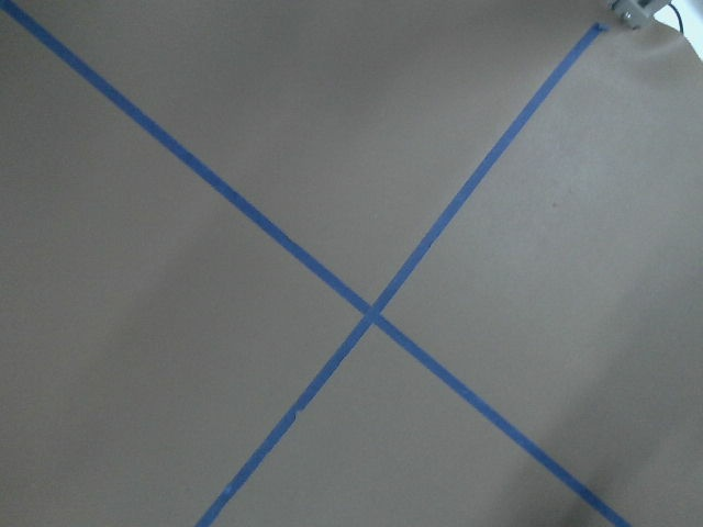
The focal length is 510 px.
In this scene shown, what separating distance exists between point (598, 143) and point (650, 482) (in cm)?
32.4

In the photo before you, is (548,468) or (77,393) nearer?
(77,393)

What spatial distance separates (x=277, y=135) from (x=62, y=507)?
1.132ft

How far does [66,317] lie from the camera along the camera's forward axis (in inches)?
15.95

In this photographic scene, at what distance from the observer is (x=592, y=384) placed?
1.551 ft

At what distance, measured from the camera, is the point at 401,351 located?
17.57 inches

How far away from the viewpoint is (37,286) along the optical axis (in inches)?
15.86

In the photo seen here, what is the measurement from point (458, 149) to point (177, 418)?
33.4 cm

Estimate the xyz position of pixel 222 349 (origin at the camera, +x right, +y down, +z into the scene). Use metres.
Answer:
(-0.107, 0.069, 0.423)

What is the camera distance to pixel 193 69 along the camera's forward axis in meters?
0.430

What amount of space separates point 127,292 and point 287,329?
0.433 feet

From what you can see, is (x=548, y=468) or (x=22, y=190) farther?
(x=548, y=468)

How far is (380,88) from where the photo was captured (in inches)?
17.89

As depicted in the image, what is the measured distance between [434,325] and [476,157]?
157 millimetres

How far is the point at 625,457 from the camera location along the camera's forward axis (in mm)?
475

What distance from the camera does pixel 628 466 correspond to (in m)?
0.475

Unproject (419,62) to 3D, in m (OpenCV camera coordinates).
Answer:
(0.060, -0.185, 0.461)

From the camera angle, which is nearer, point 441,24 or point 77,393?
point 77,393

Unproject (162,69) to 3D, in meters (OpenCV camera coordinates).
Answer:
(-0.159, -0.165, 0.426)

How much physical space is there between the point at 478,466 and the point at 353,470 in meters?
0.112

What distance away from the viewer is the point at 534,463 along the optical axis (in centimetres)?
46.0
